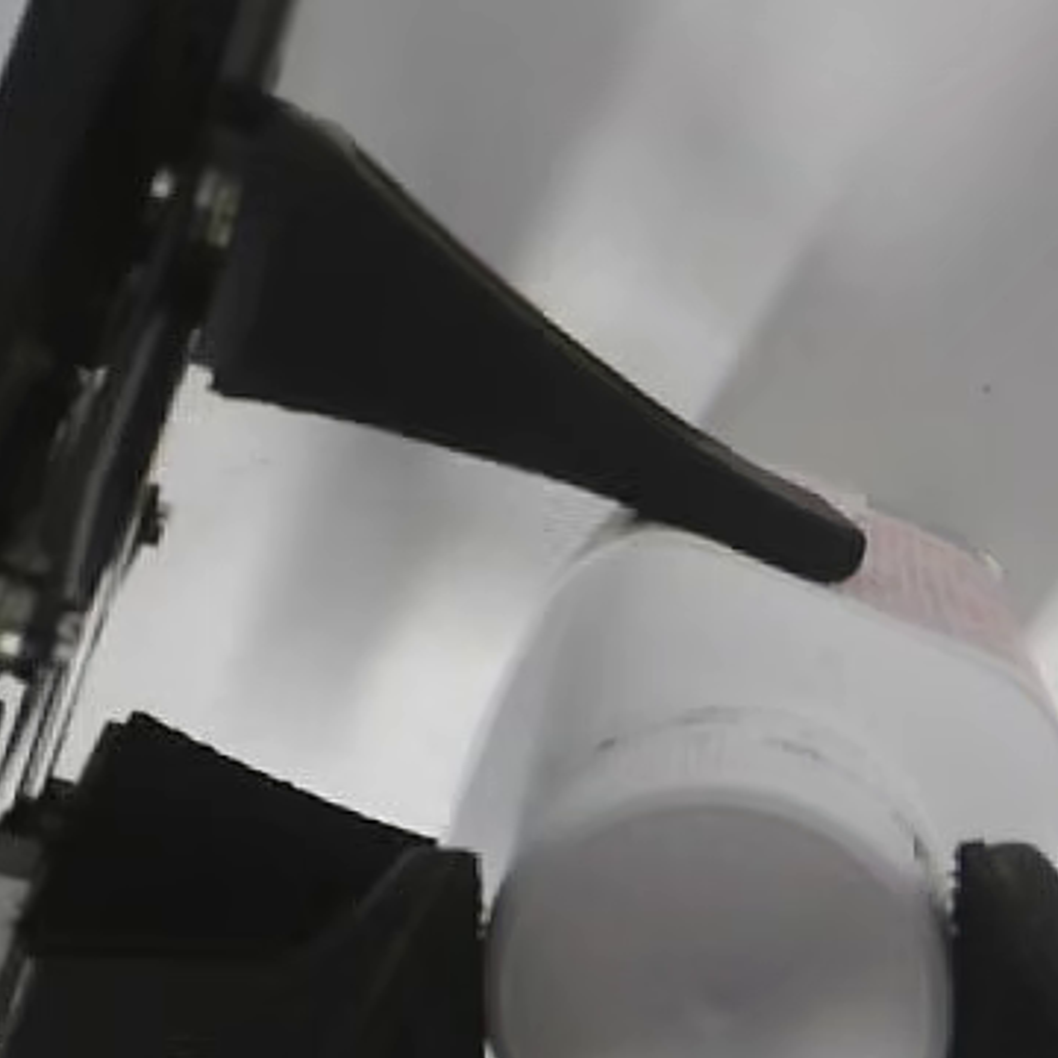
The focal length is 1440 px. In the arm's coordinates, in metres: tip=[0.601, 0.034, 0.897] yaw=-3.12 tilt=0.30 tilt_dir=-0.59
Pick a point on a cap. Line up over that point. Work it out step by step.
Cap: at (712, 997)
Going straight down, the gripper lands at: (724, 954)
Gap right in the picture ≈ -0.001 m
Gap up in the picture ≈ -0.002 m
Picture right, in the arm's axes = (cos(yaw), sin(yaw)) = (cos(-3.12), sin(-3.12)) = (-1.000, -0.022)
Picture up, in the arm's axes = (-sin(yaw), cos(yaw)) = (0.022, -1.000)
Move = gap right × picture right + gap up × picture up = -0.001 × (-1.000, -0.022) + (-0.002) × (0.022, -1.000) = (0.001, 0.002) m
Target = tip + move = (0.601, 0.034) + (0.001, 0.002) = (0.602, 0.036) m
Length of the move = √(0.001² + 0.002²) = 0.002 m
Already lined up (within 0.02 m)? 0.002 < 0.02, so yes
